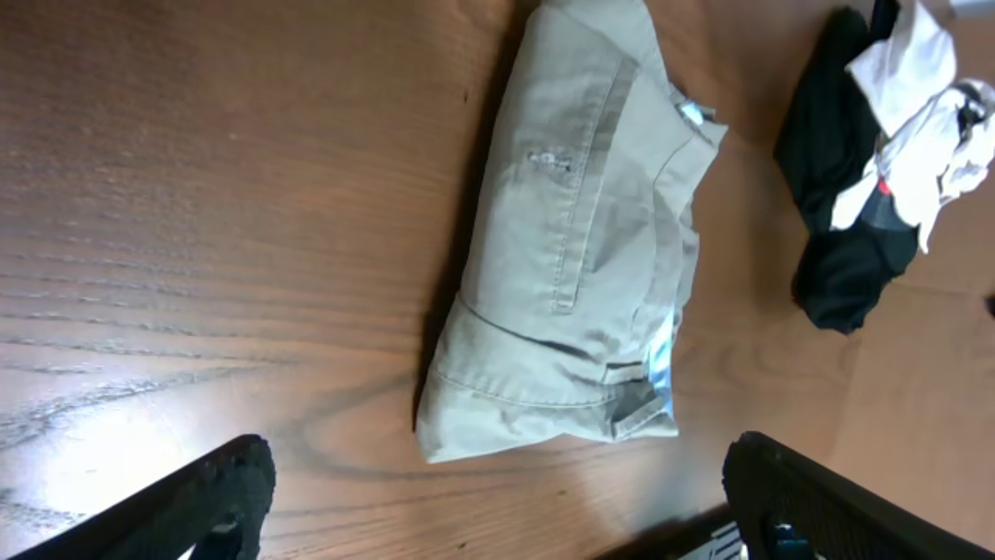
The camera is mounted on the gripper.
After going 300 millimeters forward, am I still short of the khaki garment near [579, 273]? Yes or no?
No.
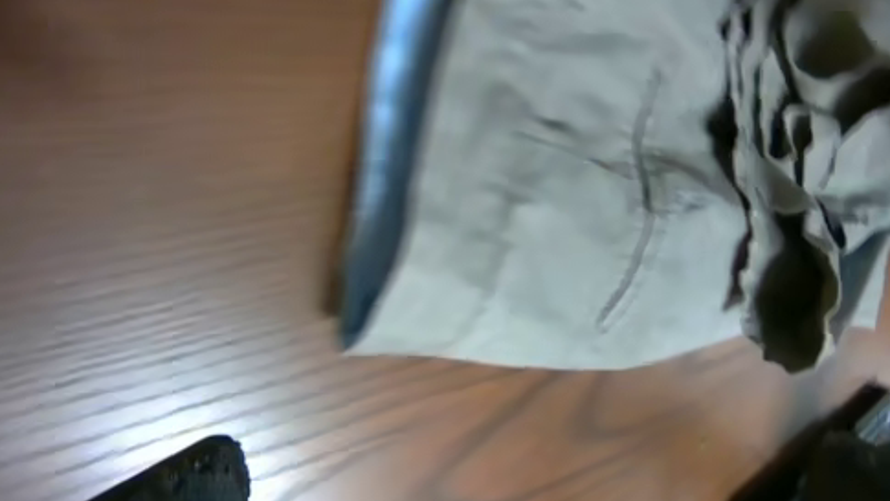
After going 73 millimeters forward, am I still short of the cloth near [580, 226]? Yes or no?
Yes.
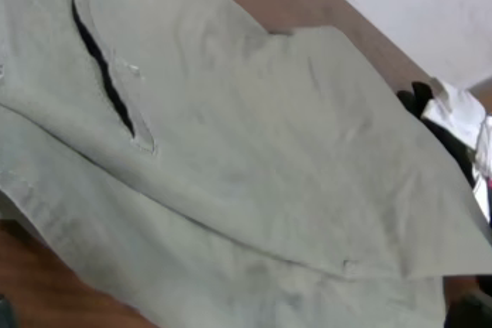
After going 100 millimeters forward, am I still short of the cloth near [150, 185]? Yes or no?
Yes.
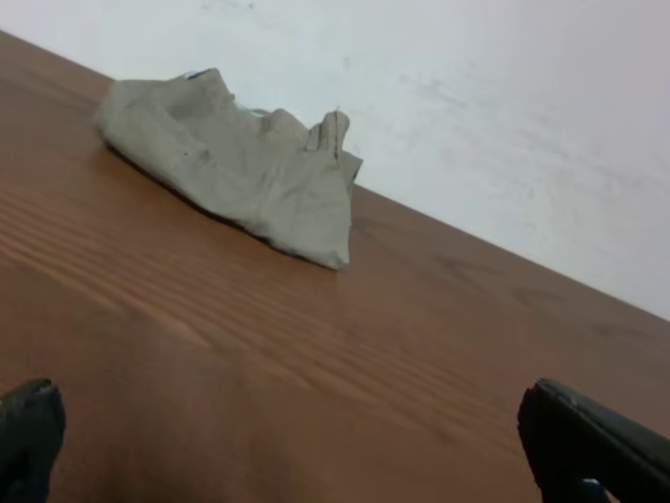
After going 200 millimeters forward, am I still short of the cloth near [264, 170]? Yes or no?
Yes.
